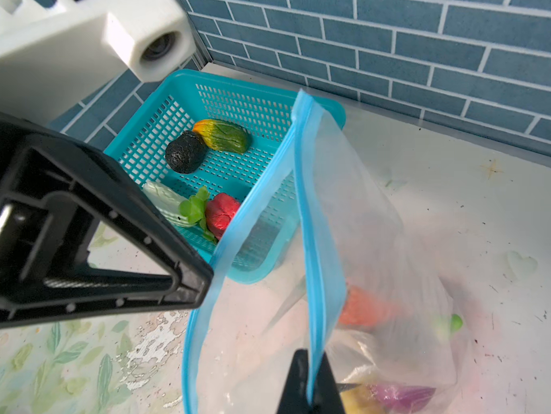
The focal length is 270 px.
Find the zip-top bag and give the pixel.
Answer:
[364,247]

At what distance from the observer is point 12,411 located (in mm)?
448

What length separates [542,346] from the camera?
0.275 metres

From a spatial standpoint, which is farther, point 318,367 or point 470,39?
point 470,39

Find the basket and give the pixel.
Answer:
(230, 85)

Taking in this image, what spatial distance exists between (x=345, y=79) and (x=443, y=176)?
0.818ft

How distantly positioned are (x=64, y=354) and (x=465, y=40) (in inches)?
28.37

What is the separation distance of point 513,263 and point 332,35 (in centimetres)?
42.0

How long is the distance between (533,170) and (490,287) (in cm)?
18.3

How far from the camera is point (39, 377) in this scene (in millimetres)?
459

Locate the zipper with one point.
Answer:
[313, 226]

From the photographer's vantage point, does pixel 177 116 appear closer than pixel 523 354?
No

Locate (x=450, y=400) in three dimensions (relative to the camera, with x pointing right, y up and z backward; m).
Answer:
(0.197, -0.203, -0.283)

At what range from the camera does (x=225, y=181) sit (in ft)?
1.680

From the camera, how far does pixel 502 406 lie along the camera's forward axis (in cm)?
26.6

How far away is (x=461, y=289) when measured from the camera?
32.5 centimetres

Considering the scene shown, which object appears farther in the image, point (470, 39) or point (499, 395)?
point (470, 39)

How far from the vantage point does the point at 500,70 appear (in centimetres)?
32.9

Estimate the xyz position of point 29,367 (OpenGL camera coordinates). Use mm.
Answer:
(-379, -234, -471)

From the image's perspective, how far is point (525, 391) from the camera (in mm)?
265
